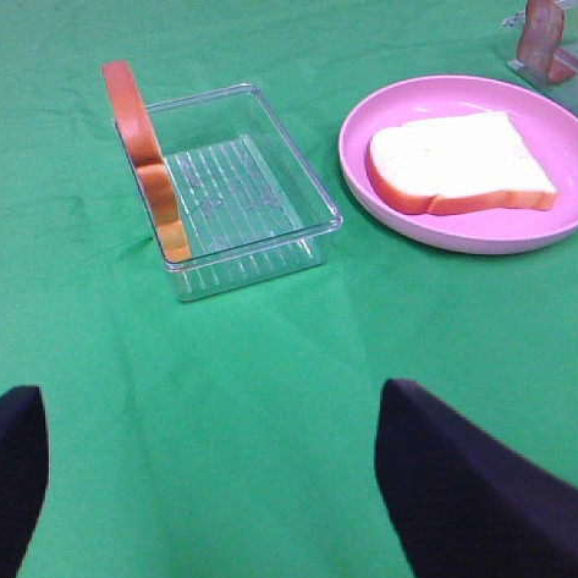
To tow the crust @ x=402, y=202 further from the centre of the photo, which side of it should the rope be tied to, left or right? right
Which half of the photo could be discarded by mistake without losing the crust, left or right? left
